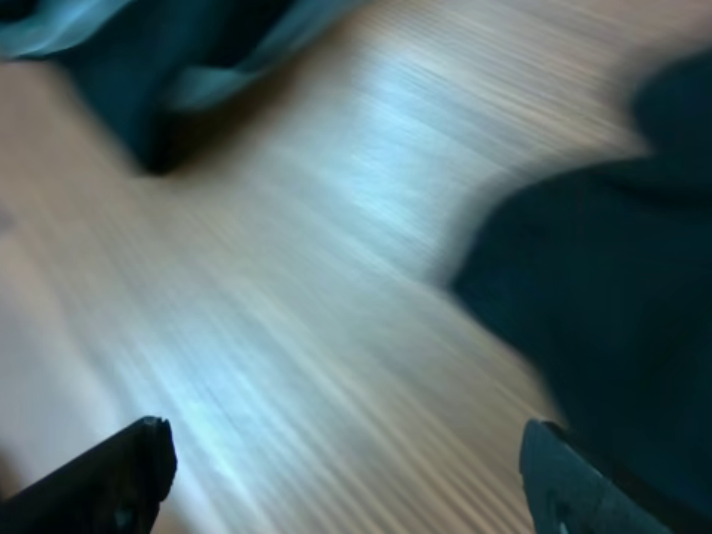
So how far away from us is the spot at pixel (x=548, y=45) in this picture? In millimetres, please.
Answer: 225 millimetres
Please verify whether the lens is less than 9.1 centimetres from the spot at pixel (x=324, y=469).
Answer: no
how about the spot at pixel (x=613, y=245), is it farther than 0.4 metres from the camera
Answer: no
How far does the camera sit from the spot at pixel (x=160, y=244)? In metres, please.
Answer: 0.292 metres
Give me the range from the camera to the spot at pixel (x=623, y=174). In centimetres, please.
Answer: 20.2 centimetres
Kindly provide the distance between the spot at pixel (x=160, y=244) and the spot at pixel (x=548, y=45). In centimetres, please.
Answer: 23.8 centimetres
